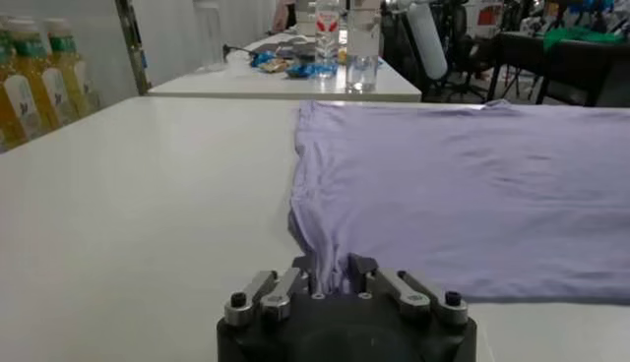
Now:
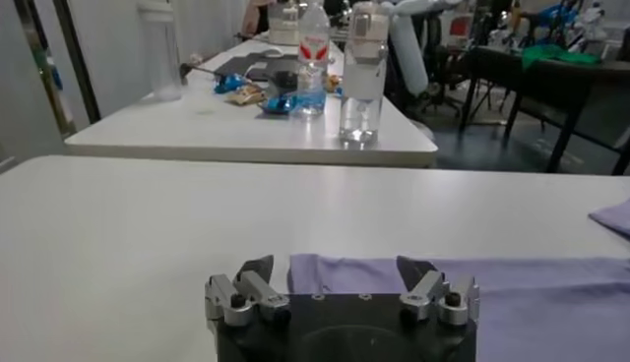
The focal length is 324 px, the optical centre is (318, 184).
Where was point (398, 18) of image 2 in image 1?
[415, 5]
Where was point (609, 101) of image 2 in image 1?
out of view
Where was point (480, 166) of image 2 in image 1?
hidden
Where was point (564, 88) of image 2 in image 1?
[584, 66]
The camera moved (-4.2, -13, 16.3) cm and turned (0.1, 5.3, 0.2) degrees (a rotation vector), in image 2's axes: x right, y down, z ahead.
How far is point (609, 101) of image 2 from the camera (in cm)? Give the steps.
Same point in image 1: out of view, so can't triangulate
Depth by eye ≈ 181.0 cm
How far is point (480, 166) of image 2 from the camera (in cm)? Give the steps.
Same point in image 1: hidden, so can't triangulate
Depth by eye ≈ 233.3 cm
